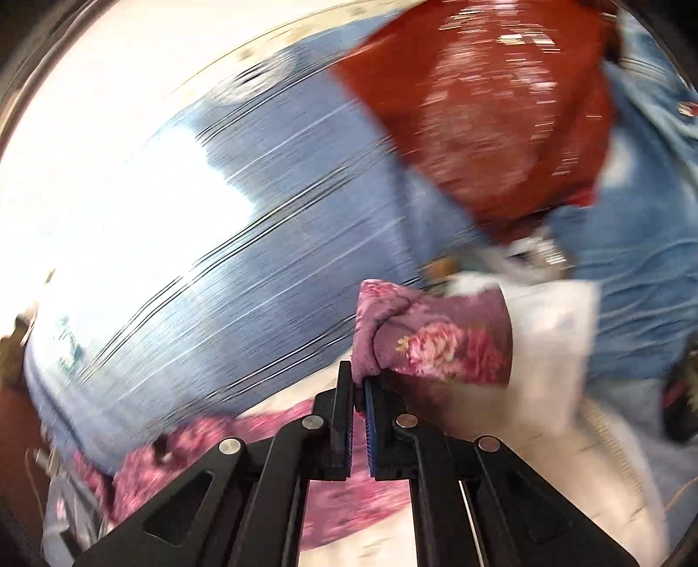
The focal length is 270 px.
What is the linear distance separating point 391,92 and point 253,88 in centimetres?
16.5

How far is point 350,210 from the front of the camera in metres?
0.286

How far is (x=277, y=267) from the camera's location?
0.943 ft

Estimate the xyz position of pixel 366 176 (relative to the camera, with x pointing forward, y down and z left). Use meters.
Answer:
(0.277, -0.133, -0.015)

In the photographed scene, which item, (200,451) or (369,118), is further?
(200,451)

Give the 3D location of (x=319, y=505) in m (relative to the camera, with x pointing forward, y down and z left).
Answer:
(0.173, 0.174, 0.027)

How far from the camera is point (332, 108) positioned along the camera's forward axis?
0.811 ft

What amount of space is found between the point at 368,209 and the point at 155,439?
1.657ft

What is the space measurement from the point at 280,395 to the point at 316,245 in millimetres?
194

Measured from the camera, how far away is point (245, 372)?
31.2cm

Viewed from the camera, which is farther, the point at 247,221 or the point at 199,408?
the point at 199,408

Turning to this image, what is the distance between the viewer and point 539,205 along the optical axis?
217 millimetres

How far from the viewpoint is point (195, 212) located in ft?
0.865

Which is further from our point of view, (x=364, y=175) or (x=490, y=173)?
(x=364, y=175)

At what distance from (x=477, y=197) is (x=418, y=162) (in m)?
0.074

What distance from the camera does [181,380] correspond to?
0.308 m

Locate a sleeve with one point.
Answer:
[436,336]

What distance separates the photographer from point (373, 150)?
0.265 metres
